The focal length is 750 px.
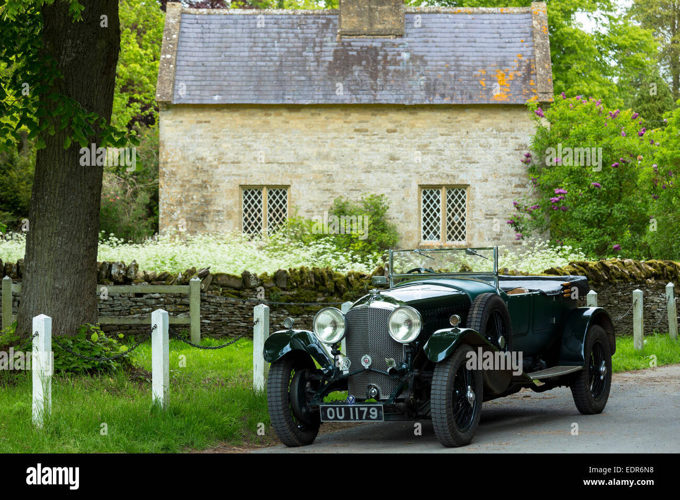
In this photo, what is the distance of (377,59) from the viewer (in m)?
22.2

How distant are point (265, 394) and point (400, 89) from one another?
1499cm

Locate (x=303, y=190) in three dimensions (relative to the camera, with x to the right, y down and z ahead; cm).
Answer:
(-104, -171, 2153)

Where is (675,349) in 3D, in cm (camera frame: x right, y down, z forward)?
(583, 173, 1310)

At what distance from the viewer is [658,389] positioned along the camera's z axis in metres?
9.64

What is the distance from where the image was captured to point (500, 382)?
685 centimetres

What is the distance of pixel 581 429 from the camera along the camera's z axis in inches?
280

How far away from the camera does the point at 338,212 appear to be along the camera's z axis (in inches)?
832

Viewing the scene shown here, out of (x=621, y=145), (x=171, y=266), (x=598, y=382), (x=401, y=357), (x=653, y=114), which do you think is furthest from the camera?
(x=653, y=114)

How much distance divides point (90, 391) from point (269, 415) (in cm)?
208

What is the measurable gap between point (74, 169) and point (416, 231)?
550 inches

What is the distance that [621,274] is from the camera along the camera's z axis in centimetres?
1470

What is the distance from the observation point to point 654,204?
1798 cm

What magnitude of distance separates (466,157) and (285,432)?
16082 mm

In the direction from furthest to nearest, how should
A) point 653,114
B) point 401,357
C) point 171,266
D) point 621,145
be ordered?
point 653,114
point 621,145
point 171,266
point 401,357

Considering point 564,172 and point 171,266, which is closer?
point 171,266

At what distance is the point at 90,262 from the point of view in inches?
344

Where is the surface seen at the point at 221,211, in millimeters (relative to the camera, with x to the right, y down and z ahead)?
(-3370, -1103, 21344)

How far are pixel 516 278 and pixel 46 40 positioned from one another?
6.08 metres

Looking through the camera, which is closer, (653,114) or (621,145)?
(621,145)

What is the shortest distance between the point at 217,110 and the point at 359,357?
631 inches

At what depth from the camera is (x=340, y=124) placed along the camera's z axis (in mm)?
21594

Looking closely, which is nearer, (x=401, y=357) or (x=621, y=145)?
(x=401, y=357)
